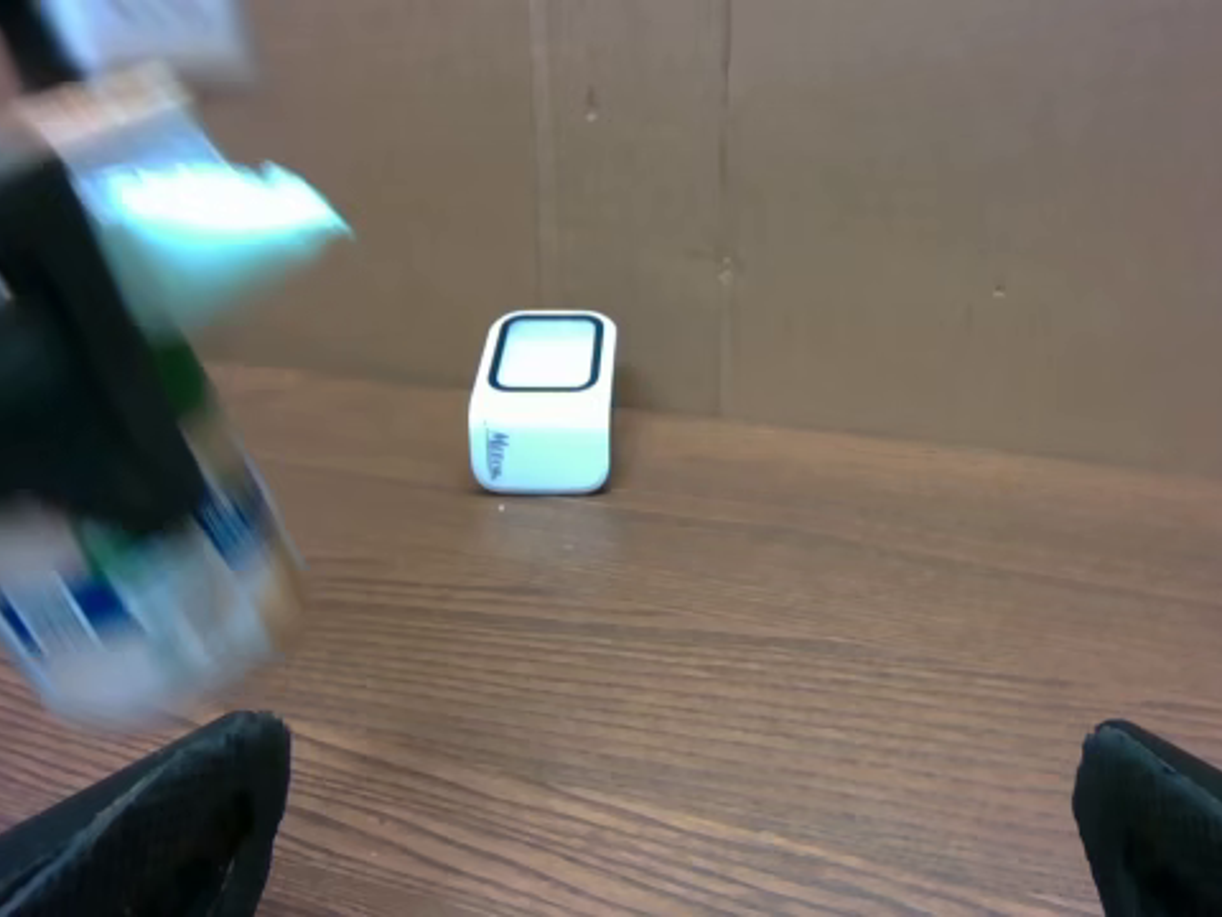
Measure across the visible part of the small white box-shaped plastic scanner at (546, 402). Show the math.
Physical size ≈ 8.7 cm
Opposite edges: (472, 402), (609, 402)
Apparent size = 609 − 472 = 137 px
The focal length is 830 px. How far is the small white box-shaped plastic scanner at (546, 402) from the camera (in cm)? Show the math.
Distance = focal length × physical size / apparent size = 830 × 8.7 / 137 = 52.7 cm
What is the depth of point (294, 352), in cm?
76.8
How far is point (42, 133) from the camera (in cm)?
16.1
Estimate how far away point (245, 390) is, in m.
0.70
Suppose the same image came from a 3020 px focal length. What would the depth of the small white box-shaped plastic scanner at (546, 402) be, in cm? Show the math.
Distance = focal length × physical size / apparent size = 3020 × 8.7 / 137 = 191.8 cm
